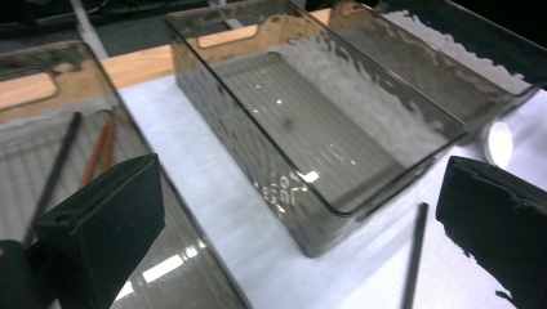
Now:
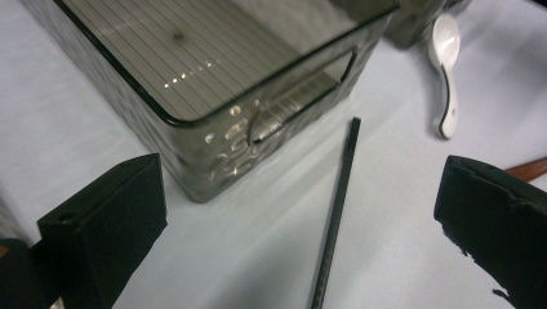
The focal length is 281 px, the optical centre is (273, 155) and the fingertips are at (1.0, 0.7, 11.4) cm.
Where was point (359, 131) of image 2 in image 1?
[427, 214]
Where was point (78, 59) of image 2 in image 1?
[222, 136]
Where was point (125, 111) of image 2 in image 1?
[258, 178]
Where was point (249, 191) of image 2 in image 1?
[345, 252]
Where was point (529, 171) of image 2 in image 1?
out of view
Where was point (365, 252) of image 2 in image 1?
out of view
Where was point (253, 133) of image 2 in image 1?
[362, 215]
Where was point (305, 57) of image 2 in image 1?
[408, 170]
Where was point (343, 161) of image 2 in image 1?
[416, 237]
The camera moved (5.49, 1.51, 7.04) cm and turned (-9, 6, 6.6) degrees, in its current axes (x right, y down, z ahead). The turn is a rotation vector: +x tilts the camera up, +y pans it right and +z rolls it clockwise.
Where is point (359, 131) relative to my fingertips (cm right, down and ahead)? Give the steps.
Same point in image 1: (427, 214)
Lens distortion: small
With the camera's turn undone = (427, 214) rotated by (9, -6, -6.6) degrees = (392, 152)
Disparity in x = 392 - 359 = 33 px
Pixels from centre = 392 - 273 = 119 px
Depth = (focal length · move right - pixels from centre · move ahead) / disparity = (281 · 5.49 - 119 · 7.04) / 33 = (1542.69 - 837.76) / 33 = 704.93 / 33 = 21.4 cm
Right of the camera = (x - centre x) · depth / focal length = (359 - 273) · 21.4 / 281 = 6.5 cm
Down from the camera = (y - centre y) · depth / focal length = (131 - 155) · 21.4 / 281 = -1.8 cm
From the fingertips = (right, down, depth) - fingertips = (6.5, -1.8, 21.4) - (1.0, 0.7, 11.4) = (5.5, -2.5, 10.0) cm
Between the fingers? no
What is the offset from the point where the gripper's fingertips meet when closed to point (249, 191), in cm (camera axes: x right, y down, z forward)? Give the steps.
Same point in image 1: (345, 252)
Lens distortion: small
With the camera's turn undone = (345, 252) rotated by (9, -6, -6.6) degrees = (320, 197)
Disparity in x = 320 - 249 = 71 px
Pixels from centre = 320 - 273 = 47 px
Depth = (focal length · move right - pixels from centre · move ahead) / disparity = (281 · 5.49 - 47 · 7.04) / 71 = (1542.69 - 330.88) / 71 = 1211.81 / 71 = 17.1 cm
Right of the camera = (x - centre x) · depth / focal length = (249 - 273) · 17.1 / 281 = -1.5 cm
Down from the camera = (y - centre y) · depth / focal length = (191 - 155) · 17.1 / 281 = 2.2 cm
From the fingertips = (right, down, depth) - fingertips = (-1.5, 2.2, 17.1) - (1.0, 0.7, 11.4) = (-2.5, 1.5, 5.7) cm
Between the fingers? no
